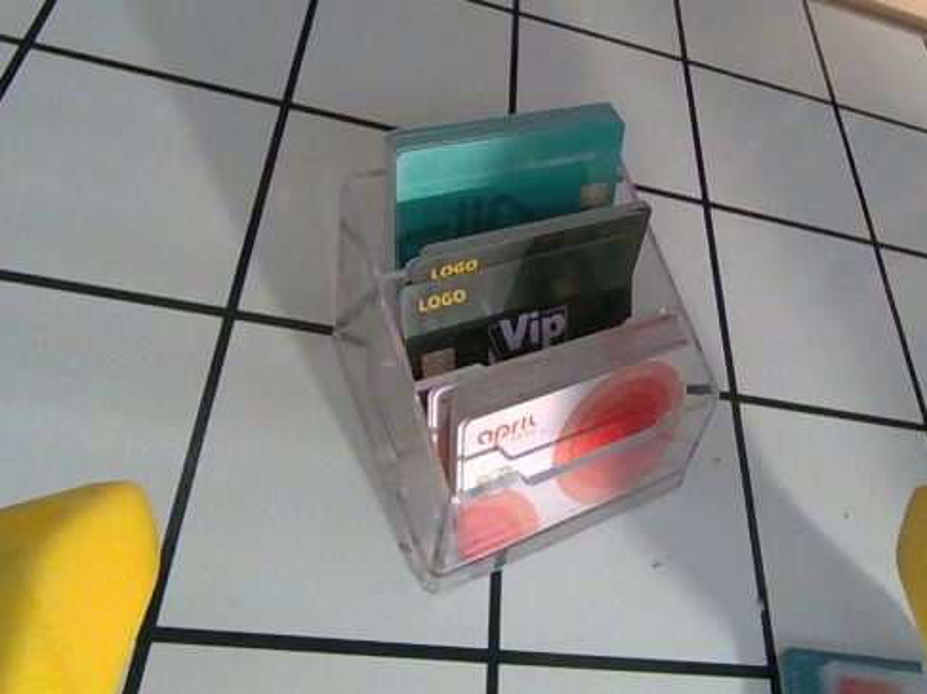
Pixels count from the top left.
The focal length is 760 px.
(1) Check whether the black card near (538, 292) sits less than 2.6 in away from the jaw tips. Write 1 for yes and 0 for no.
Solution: 0
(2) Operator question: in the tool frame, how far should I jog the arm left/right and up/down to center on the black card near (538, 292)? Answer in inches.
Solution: right 0.2 / down 1.9
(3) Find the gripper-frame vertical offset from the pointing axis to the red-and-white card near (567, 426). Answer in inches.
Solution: down 3.1
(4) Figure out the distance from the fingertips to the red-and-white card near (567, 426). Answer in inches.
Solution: 5.5
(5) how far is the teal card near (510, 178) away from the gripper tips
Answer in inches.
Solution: 6.5
